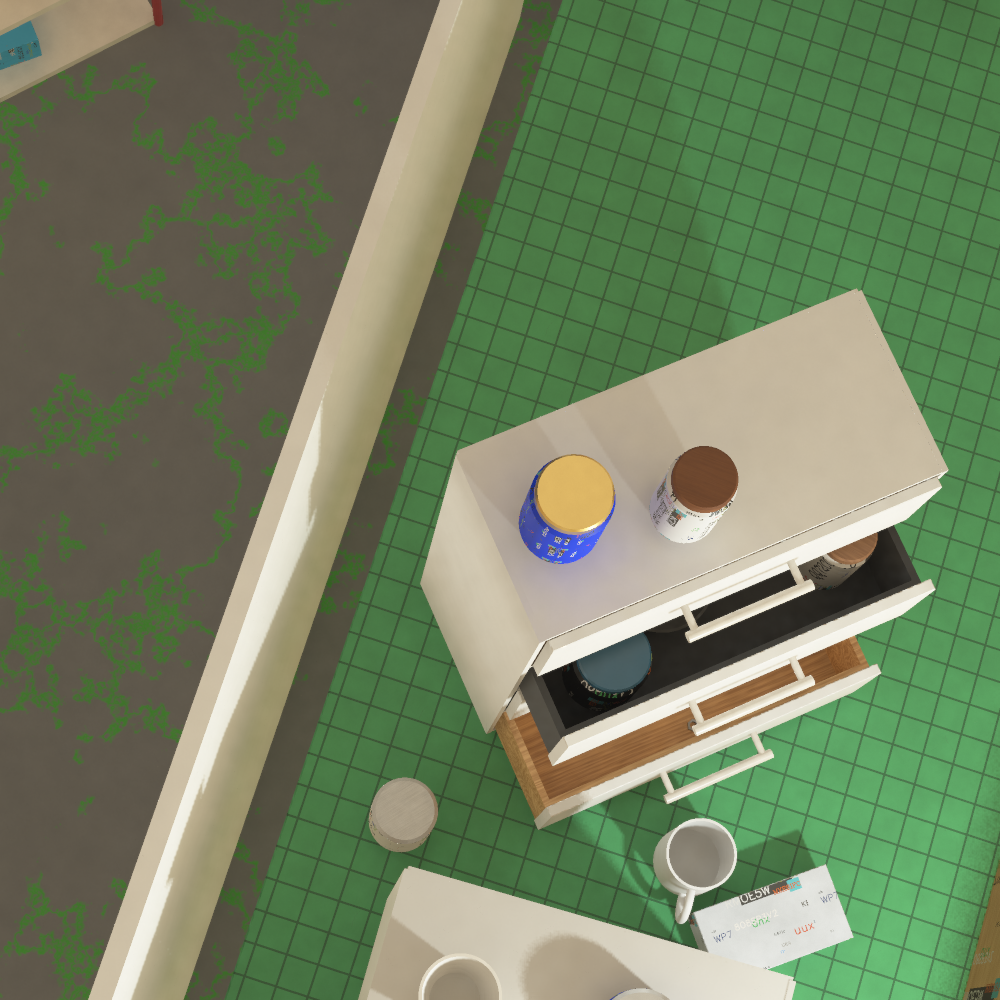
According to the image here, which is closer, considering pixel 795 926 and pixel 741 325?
pixel 795 926

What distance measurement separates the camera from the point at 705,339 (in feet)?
9.968

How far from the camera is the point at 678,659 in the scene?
2621 mm

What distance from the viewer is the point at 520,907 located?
244.5cm

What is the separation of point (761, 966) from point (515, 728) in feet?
1.288

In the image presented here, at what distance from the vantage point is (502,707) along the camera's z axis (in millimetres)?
2700

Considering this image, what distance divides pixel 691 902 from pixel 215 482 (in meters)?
1.179

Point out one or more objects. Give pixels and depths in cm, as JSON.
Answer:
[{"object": "can", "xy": [403, 814], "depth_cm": 276.5}, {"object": "mug", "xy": [694, 861], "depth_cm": 288.7}]

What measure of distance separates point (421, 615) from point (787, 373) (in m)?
0.707

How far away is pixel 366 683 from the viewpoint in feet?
9.533

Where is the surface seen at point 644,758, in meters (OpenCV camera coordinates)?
(0.162, 0.290, 2.788)

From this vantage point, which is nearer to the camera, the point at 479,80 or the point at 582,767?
the point at 582,767

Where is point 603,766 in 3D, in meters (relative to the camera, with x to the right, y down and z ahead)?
(0.121, 0.311, 2.898)

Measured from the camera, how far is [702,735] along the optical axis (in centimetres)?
280.0

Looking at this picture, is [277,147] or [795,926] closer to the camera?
[795,926]

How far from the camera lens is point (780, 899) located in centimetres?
283.7

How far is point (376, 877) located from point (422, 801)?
5.57 inches

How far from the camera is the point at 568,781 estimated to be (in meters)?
2.890
